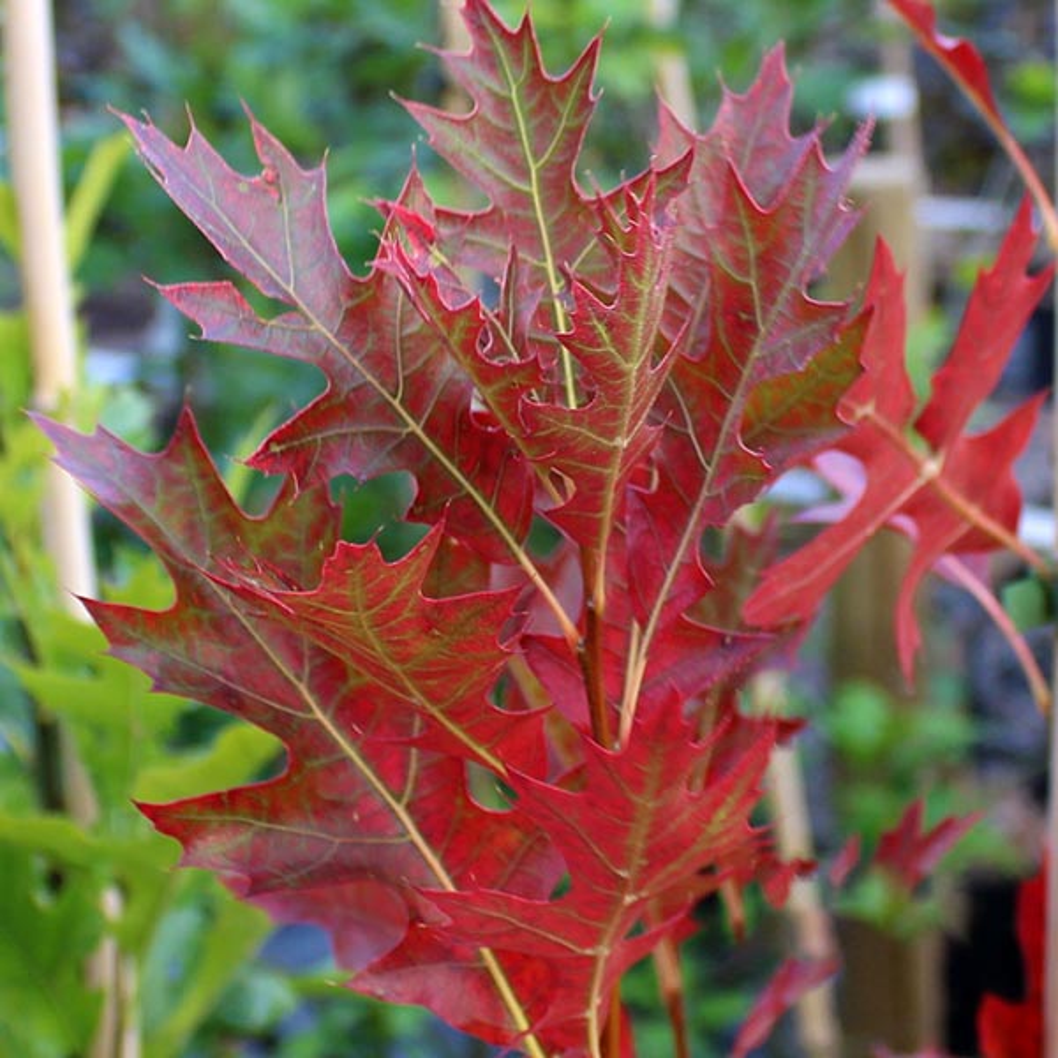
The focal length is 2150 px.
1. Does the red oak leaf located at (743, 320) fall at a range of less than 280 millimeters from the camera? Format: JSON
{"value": false}
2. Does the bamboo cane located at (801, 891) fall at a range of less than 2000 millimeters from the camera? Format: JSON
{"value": true}
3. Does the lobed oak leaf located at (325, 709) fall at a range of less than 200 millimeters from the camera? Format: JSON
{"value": false}
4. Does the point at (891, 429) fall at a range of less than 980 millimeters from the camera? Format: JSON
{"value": true}
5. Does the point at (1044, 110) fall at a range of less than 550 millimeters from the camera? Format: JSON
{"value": false}
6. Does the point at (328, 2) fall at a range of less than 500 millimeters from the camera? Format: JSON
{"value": false}
